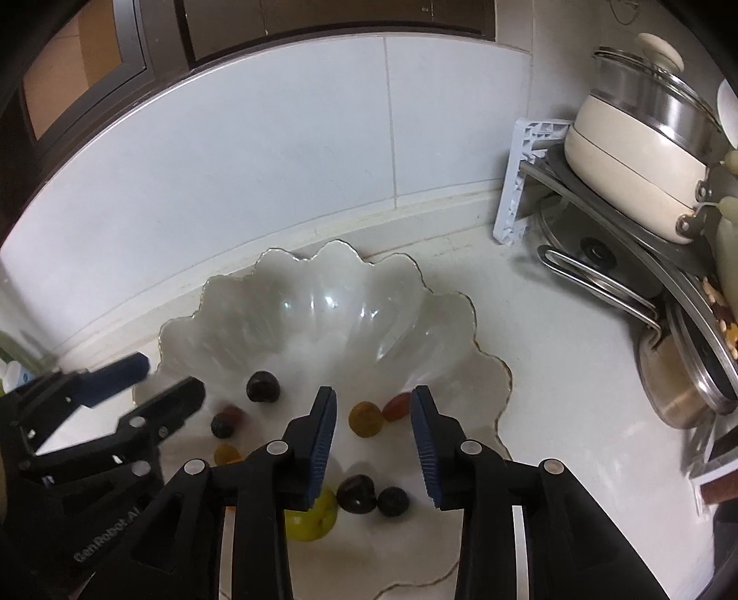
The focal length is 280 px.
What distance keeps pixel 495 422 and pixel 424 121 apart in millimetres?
276

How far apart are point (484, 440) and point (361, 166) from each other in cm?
26.3

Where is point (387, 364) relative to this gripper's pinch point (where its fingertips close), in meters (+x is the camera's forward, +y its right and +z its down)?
(0.107, 0.011, 0.003)

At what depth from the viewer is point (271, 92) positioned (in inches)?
6.70

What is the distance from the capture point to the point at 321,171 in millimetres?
249

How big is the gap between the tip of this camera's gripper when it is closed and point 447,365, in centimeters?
9.1

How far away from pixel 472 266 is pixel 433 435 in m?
0.27

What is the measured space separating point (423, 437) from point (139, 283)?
1.114ft

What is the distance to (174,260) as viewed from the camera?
25.2cm

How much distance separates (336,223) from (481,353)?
0.21 m

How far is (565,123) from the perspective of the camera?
20.4cm

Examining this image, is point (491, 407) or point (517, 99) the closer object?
point (491, 407)

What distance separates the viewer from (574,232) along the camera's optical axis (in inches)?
11.75

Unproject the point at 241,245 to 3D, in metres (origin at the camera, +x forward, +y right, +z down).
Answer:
(0.278, -0.143, -0.077)

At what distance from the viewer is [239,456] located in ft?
0.63

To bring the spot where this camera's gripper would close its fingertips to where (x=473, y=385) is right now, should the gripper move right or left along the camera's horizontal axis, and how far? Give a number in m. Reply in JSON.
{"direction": "right", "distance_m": 0.066}

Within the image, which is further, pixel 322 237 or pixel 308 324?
pixel 322 237

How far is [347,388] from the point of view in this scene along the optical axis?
23.3cm

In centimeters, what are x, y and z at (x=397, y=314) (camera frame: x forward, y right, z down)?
(23.4, 2.0, -0.2)

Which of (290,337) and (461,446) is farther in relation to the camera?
(290,337)

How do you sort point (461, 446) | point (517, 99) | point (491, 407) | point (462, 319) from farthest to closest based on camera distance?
1. point (517, 99)
2. point (462, 319)
3. point (491, 407)
4. point (461, 446)

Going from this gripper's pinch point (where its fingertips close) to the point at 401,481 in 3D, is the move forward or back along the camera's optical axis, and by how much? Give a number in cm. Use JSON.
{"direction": "forward", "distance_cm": 5.0}

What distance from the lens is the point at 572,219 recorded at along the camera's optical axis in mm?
317

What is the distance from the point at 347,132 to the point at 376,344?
0.20 metres

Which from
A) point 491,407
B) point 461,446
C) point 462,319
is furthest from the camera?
point 462,319

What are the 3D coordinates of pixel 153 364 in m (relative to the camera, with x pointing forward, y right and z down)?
(0.269, -0.269, 0.058)

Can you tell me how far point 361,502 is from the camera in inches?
6.30
